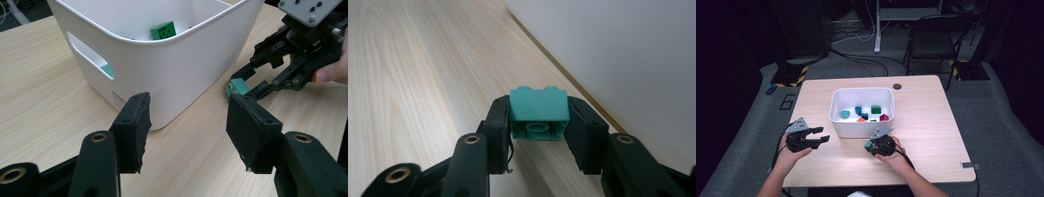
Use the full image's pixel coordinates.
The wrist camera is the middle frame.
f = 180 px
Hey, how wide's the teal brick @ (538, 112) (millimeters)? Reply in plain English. The teal brick @ (538, 112): about 27 mm.
